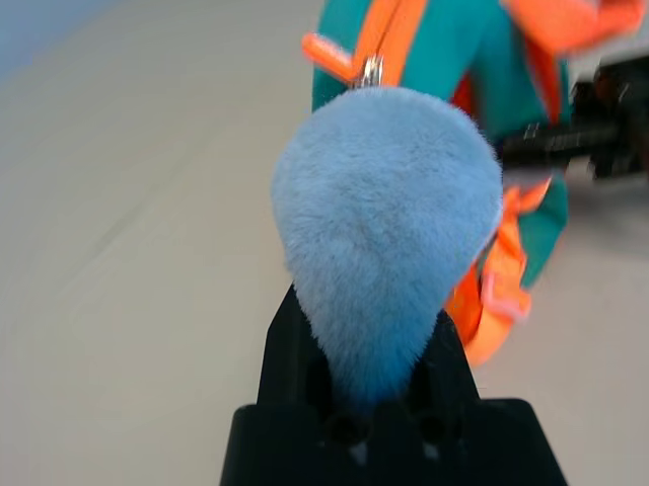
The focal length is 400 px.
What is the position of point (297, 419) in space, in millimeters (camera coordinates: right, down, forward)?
(-4, 28, 65)

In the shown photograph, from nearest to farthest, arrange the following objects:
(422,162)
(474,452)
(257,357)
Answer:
(474,452)
(422,162)
(257,357)

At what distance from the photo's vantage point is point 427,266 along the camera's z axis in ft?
0.258

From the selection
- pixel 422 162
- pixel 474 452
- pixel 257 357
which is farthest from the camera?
pixel 257 357

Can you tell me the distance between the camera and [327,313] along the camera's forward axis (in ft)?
0.268

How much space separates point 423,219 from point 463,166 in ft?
0.048

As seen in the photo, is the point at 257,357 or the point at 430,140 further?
the point at 257,357

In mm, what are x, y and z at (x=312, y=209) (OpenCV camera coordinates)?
(-2, -7, 83)

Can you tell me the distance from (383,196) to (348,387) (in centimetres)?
4.0

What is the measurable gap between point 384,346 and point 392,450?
2.2 cm

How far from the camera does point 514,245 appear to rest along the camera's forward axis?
266 mm

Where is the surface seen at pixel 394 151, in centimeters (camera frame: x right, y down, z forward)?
(1.5, -1.9, 8.3)

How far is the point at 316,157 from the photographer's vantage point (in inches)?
3.39

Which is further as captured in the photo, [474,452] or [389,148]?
[389,148]

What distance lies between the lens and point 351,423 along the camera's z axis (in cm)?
6.5

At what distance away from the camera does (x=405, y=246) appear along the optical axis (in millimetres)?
79

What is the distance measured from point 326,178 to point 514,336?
0.945 feet

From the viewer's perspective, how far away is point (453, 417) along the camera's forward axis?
6.6 centimetres

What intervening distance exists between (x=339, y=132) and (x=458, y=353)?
5.3 cm

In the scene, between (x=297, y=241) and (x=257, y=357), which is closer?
(x=297, y=241)

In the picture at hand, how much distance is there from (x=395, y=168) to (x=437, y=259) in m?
0.020

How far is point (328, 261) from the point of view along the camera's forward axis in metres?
0.082

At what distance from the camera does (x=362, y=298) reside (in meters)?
0.080
